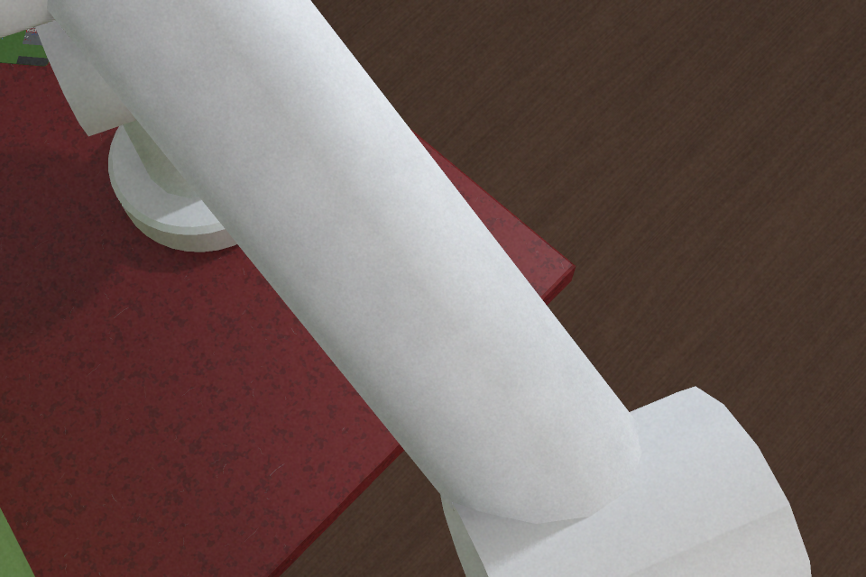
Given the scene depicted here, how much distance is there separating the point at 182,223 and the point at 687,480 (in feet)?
1.442

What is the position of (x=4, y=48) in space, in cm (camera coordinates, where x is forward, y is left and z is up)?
(78.6, 32.6, 18.3)

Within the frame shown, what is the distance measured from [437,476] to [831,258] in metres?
1.525

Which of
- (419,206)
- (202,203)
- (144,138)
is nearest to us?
(419,206)

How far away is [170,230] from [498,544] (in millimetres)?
420

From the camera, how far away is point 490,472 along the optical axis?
342mm

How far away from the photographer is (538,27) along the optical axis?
190.9cm

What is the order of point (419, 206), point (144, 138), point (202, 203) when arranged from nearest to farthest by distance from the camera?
point (419, 206) → point (144, 138) → point (202, 203)

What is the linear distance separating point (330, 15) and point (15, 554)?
1.460m

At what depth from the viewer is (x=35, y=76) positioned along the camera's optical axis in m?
0.777

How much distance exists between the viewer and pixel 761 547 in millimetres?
342

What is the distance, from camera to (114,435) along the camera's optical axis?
2.194ft

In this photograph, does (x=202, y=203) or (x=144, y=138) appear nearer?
(x=144, y=138)

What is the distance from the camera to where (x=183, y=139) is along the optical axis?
1.091ft

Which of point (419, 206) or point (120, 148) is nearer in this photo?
point (419, 206)

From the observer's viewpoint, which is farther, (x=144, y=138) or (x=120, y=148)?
(x=120, y=148)

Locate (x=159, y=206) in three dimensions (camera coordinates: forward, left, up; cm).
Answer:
(69.4, 18.4, 5.5)

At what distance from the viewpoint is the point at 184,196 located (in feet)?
2.286

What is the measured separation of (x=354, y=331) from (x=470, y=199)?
0.407 metres

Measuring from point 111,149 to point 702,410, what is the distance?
491mm

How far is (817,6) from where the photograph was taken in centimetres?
192.6

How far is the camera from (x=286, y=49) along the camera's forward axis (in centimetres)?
32.7

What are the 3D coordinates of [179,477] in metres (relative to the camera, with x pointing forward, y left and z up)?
(0.658, 0.162, -0.121)
